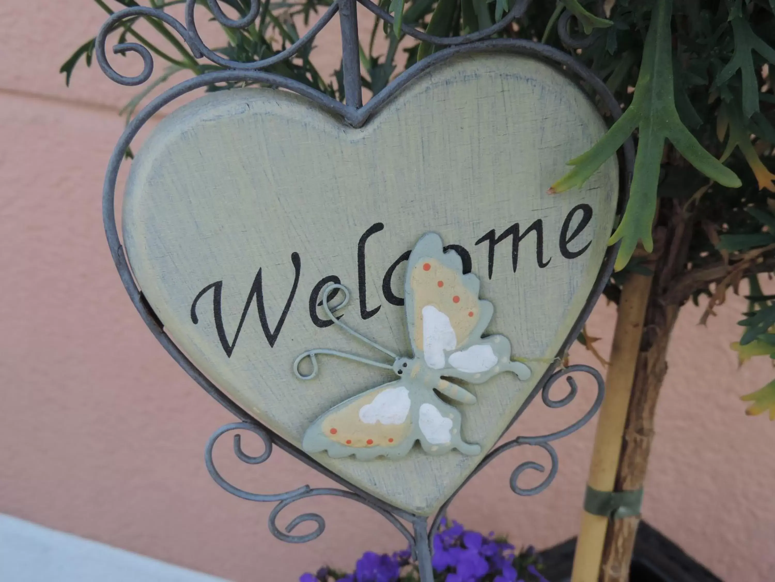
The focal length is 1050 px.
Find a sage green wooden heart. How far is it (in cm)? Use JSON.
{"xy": [378, 209], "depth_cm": 31.4}
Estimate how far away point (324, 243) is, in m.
0.32
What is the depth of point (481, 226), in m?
0.32
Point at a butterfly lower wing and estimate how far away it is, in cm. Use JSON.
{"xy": [366, 424], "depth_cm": 33.6}
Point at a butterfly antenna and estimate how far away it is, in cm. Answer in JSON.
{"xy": [346, 329], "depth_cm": 32.5}
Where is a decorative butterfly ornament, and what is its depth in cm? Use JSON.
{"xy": [419, 375], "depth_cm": 33.2}
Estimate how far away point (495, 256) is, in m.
0.33
